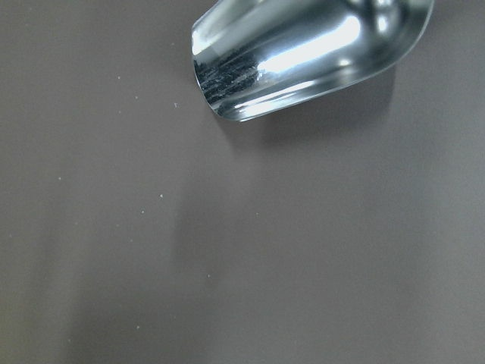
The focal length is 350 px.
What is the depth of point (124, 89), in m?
0.240
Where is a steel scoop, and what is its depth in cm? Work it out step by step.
Position in the image: (268, 56)
Edge pixels: (193, 60), (397, 60)
Span in the image = 397 - 193 = 204 px
Actual span ≈ 12.4 cm
Distance from the camera = focal length * actual span / span in the image = 350 * 12.4 / 204 = 21.3 cm
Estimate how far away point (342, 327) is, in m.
0.225
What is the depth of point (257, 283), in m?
0.228
